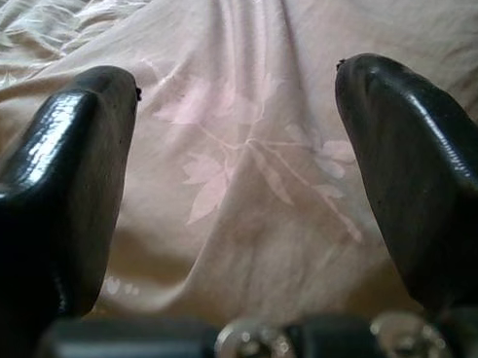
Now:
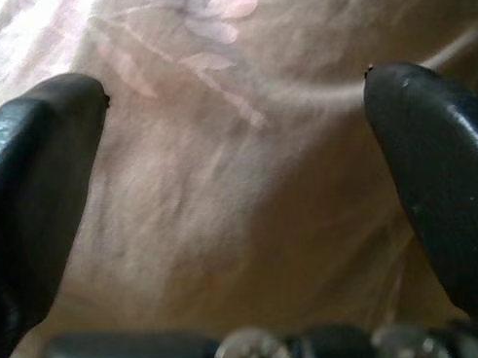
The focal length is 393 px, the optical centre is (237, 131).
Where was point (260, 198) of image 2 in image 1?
[352, 288]
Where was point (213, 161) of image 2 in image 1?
[326, 256]
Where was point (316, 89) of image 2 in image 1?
hidden
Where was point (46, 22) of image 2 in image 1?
[192, 120]
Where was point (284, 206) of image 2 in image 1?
[365, 296]
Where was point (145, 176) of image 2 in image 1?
[281, 256]
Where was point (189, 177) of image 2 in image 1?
[309, 263]
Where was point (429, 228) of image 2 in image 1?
on the gripper
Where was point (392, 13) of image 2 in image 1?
hidden
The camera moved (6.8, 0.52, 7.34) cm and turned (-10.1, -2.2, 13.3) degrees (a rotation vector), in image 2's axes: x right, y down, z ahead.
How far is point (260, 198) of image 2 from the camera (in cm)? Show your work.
Same point in image 1: (352, 288)
Lens distortion: small
With the camera's turn undone = (352, 288) rotated by (10.1, 2.2, -13.3) degrees = (387, 184)
Parallax in x = 387 − 260 = 127 px
Pixels from centre = 387 − 237 = 150 px
Depth = (focal length × move right − pixels from centre × move ahead) ÷ parallax = (393 × 6.8 − 150 × 7.34) ÷ 127 = (2672.4 − 1101) ÷ 127 = 1571.4 ÷ 127 = 12.4 cm
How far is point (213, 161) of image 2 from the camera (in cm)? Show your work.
Same point in image 1: (326, 256)
Lens distortion: small
With the camera's turn undone = (326, 256) rotated by (10.1, 2.2, -13.3) degrees = (357, 160)
Parallax in x = 357 − 213 = 144 px
Pixels from centre = 357 − 237 = 120 px
Depth = (focal length × move right − pixels from centre × move ahead) ÷ parallax = (393 × 6.8 − 120 × 7.34) ÷ 144 = (2672.4 − 880.8) ÷ 144 = 1791.6 ÷ 144 = 12.4 cm
